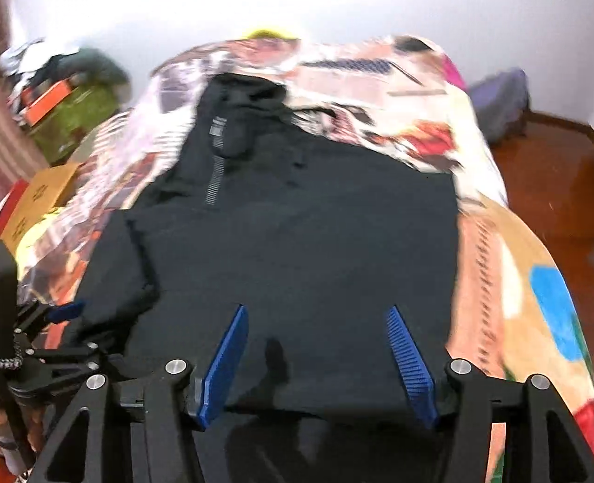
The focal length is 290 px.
1. what is distance of the spot at (392, 7) to the camera
[cm]
~92.0 cm.
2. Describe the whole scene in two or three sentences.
A black garment with a zip near its collar is laid out on a surface draped with a colourful printed cover. Black gripper jaws with blue ridged pads reach in from the bottom of the view. Behind are a pale wall, a reddish-brown floor, and a pile of assorted items in the left corner.
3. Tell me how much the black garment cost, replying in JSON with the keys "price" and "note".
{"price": null, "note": "The photo doesn't show what the garment cost."}
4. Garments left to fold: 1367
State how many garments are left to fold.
1367 garments
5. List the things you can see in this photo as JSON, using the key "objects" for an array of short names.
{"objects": ["black garment with a zip", "colourful printed cover", "black gripper jaws with blue ridged pads", "yellow-orange box", "pile of items in the corner", "dark grey-blue item on the floor", "reddish-brown floor", "pale wall"]}
